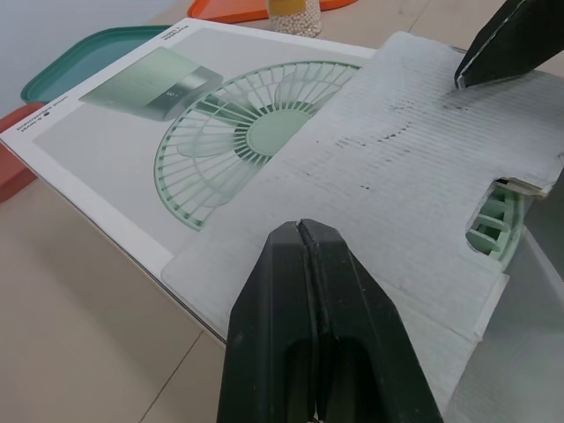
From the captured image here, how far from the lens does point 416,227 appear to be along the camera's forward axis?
0.10m

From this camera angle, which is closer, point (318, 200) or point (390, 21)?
point (318, 200)

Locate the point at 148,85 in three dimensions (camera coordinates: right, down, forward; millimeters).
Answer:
(-72, -68, 182)

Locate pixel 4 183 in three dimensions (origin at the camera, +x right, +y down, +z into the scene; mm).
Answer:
(-225, -23, 275)

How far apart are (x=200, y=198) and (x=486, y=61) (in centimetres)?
11.3

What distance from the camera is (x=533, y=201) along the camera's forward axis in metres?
0.10

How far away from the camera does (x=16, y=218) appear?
264 mm

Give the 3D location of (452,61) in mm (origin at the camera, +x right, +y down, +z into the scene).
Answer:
(67, -60, 135)

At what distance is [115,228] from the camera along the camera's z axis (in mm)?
122

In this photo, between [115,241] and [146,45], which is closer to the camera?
[115,241]

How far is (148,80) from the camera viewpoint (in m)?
0.19

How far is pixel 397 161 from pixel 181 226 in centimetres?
7.9

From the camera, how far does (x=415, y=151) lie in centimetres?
12.4

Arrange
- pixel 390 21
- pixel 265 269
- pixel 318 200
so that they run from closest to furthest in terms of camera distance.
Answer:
1. pixel 265 269
2. pixel 318 200
3. pixel 390 21

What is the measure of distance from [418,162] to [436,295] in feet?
0.17

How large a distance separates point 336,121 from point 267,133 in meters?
0.03

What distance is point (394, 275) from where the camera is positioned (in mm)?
94

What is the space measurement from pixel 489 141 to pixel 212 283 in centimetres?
9.8

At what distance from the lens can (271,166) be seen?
0.440 feet

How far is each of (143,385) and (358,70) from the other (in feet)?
0.57

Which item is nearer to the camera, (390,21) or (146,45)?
(146,45)

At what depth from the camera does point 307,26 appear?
33.4 centimetres

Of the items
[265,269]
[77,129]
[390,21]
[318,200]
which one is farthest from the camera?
[390,21]
